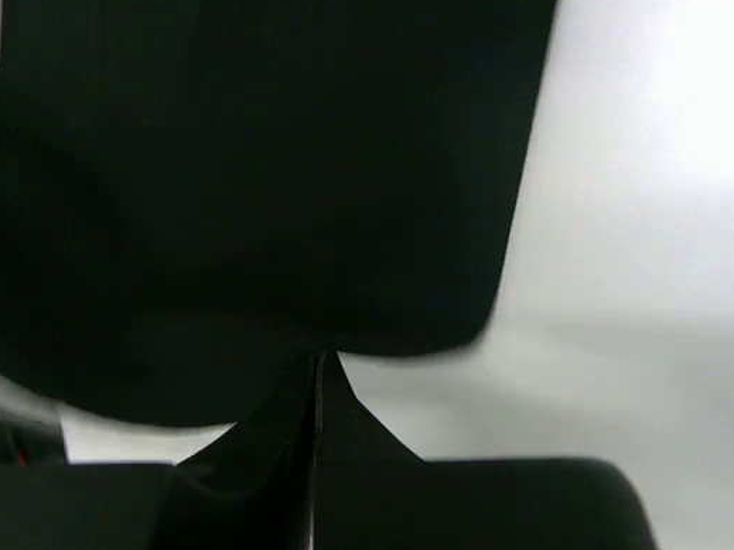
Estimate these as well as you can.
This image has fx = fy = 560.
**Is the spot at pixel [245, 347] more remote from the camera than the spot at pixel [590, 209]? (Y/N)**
Y

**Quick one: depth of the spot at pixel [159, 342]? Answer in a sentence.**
The estimated depth of the spot at pixel [159, 342] from the camera is 31.5 centimetres.

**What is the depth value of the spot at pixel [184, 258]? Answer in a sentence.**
The distance from the camera to the spot at pixel [184, 258] is 30.1 centimetres.

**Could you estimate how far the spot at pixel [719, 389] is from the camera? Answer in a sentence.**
The estimated depth of the spot at pixel [719, 389] from the camera is 18.6 centimetres.

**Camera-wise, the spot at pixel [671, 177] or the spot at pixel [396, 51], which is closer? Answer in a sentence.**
Weighing the spot at pixel [671, 177] against the spot at pixel [396, 51] for camera distance, the nearer is the spot at pixel [671, 177].

